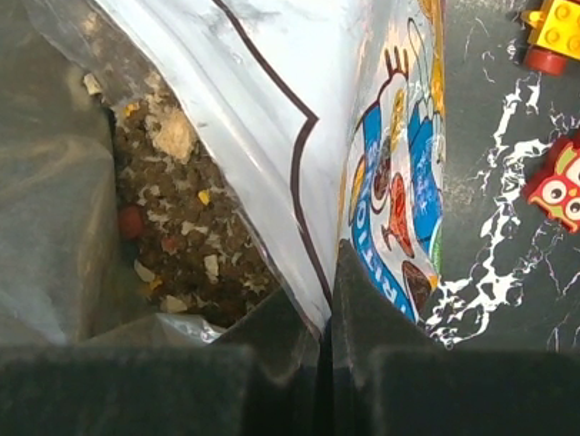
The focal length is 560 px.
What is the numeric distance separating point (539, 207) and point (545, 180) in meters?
0.033

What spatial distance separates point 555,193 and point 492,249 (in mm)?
67

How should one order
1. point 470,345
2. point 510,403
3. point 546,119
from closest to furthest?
point 510,403 < point 546,119 < point 470,345

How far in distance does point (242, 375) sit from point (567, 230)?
0.429m

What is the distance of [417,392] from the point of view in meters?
0.033

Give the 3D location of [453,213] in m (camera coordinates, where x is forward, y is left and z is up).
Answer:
(0.423, -0.126, 0.003)

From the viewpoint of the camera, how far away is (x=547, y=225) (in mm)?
422

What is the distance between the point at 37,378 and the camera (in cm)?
3.5

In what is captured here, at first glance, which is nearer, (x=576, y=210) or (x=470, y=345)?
(x=576, y=210)

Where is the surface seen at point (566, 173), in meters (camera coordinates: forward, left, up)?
(0.387, -0.199, 0.032)

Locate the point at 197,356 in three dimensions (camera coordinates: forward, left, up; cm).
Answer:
(3.6, 0.6, -0.9)

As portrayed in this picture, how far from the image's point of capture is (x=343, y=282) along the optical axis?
110 mm

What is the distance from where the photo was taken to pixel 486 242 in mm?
430

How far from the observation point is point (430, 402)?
0.105 feet

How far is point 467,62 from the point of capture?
0.381m

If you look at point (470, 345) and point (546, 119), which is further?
point (470, 345)

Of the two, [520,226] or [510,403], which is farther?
[520,226]

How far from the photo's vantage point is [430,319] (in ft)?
1.504

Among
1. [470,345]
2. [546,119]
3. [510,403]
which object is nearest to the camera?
[510,403]

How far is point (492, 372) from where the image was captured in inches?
1.29
